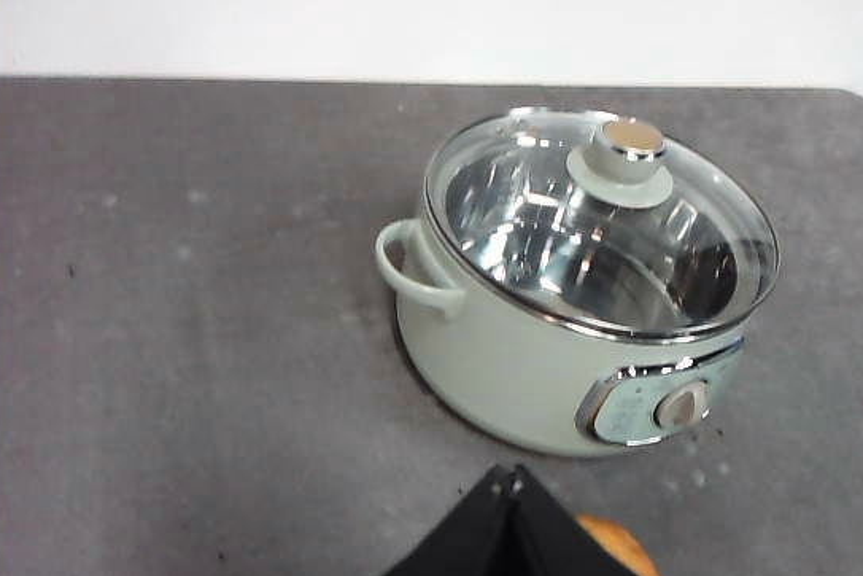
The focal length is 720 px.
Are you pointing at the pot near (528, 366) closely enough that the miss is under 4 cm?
No.
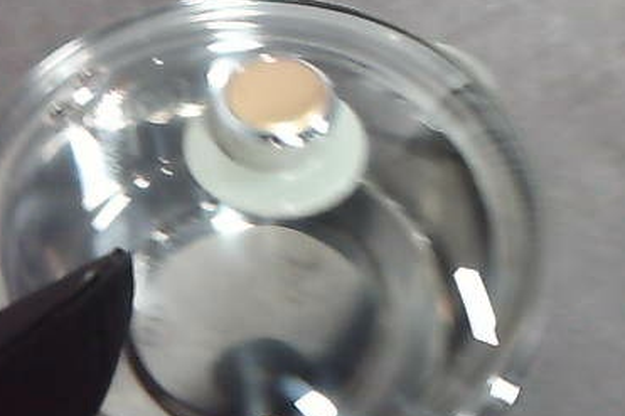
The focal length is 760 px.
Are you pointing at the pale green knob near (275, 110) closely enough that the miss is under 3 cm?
No.
